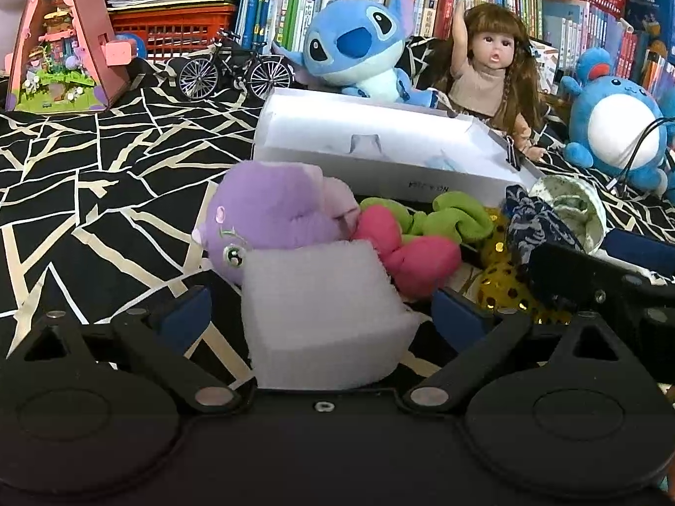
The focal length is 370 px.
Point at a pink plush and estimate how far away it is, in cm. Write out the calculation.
Location: (420, 265)
Edge pixels: (355, 231), (448, 278)
Span in the image = √((448 − 355)² + (278 − 231)²) = 104 px
True span ≈ 6.1 cm
Distance = focal length × true span ÷ span in the image = 370 × 6.1 ÷ 104 = 21.7 cm
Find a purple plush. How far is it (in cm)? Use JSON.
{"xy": [264, 205], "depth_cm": 19.0}
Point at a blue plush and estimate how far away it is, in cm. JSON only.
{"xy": [354, 41], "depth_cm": 45.3}
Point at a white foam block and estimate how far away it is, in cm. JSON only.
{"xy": [324, 318], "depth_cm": 13.0}
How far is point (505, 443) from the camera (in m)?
0.04
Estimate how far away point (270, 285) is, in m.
0.14
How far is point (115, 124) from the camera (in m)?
0.39
